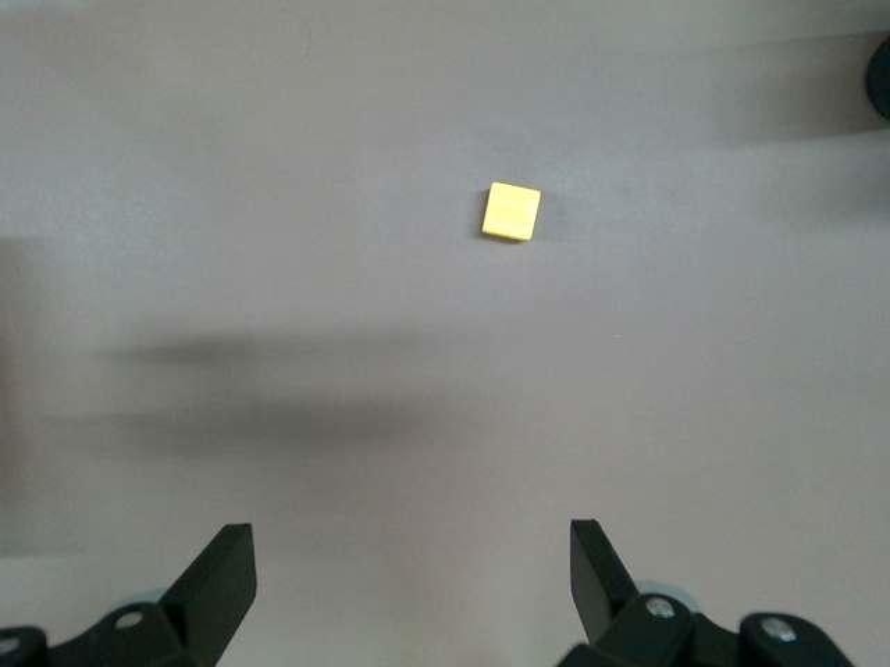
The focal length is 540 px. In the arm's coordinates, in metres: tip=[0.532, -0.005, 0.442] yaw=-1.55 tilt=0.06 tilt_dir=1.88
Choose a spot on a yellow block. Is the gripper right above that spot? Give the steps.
Yellow block: pixel (511, 211)
Where the gripper would land: (456, 336)
Error right in the picture ≈ 0.057 m
Error up in the picture ≈ 0.132 m
Picture right, in the arm's axes = (cos(yaw), sin(yaw)) = (cos(-1.55), sin(-1.55)) = (0.021, -1.000)
Picture up, in the arm's axes = (-sin(yaw), cos(yaw)) = (1.000, 0.021)
Move = error right × picture right + error up × picture up = 0.057 × (0.021, -1.000) + 0.132 × (1.000, 0.021) = (0.133, -0.054) m
New position = tip + move = (0.532, -0.005) + (0.133, -0.054) = (0.665, -0.059) m
Length of the move = √(0.133² + (-0.054)²) = 0.144 m
Lined up (within 0.02 m)? 0.144 ≥ 0.02, so no
